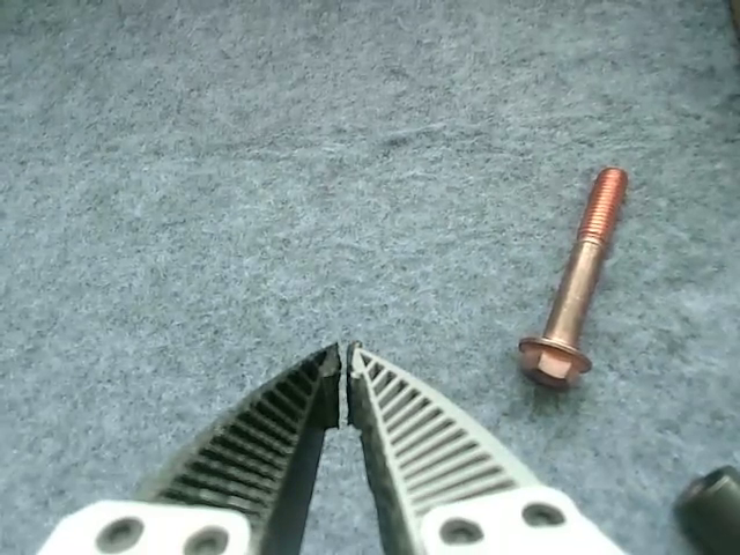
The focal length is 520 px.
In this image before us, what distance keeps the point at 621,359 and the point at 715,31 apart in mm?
126

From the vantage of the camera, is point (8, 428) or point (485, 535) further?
point (8, 428)

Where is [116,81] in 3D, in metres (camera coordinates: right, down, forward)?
(-0.123, -0.095, 0.254)

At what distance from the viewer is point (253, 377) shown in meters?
0.182

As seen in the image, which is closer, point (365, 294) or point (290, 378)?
point (290, 378)

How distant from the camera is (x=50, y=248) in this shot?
225 millimetres

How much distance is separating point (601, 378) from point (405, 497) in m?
0.096

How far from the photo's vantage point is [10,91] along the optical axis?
0.888 ft

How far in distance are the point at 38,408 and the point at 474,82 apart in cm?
20.9

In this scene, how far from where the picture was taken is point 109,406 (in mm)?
191

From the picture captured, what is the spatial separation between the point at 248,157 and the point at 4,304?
120 mm

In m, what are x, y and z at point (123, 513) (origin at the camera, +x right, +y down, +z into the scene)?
(-0.035, 0.033, 0.074)

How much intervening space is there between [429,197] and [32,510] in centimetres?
18.0

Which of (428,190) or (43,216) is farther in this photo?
(43,216)

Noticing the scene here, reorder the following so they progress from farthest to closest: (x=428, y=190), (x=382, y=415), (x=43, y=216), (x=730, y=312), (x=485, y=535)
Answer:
(x=43, y=216) → (x=428, y=190) → (x=730, y=312) → (x=382, y=415) → (x=485, y=535)

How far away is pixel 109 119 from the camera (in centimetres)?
24.5

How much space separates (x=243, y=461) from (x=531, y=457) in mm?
95

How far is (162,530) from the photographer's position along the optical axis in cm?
7.2

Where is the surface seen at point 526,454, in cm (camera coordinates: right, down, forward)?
(4.6, 5.2, 15.3)

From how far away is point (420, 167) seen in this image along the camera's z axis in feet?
0.641

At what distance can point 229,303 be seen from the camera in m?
0.195

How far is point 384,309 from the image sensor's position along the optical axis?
179mm

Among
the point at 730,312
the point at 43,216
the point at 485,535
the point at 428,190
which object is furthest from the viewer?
the point at 43,216
